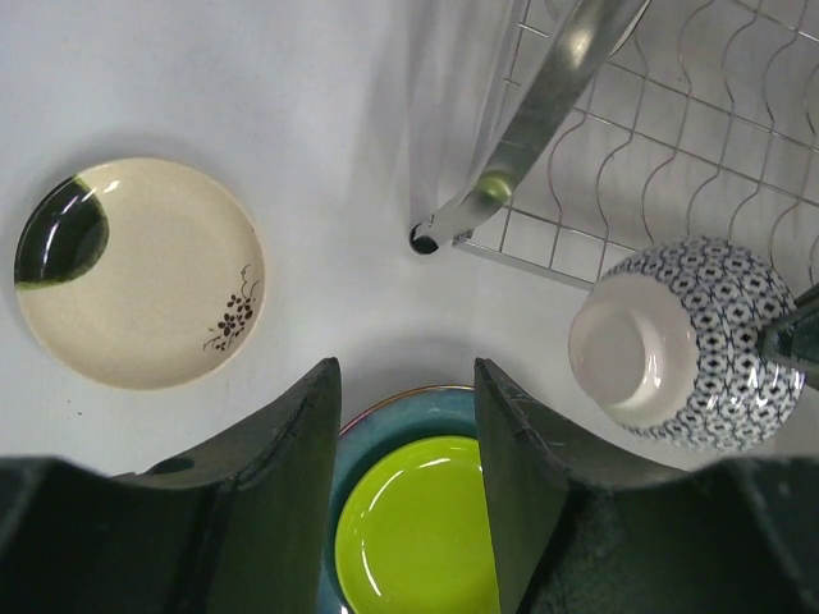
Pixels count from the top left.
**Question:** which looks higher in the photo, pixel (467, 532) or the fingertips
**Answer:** the fingertips

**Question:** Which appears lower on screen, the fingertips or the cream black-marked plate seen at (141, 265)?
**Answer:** the fingertips

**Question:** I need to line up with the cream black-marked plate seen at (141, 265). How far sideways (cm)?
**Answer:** left 18.0 centimeters

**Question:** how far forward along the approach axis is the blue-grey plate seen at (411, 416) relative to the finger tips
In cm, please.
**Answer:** roughly 8.5 centimeters

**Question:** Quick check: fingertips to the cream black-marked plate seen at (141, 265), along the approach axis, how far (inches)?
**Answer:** roughly 6.1 inches

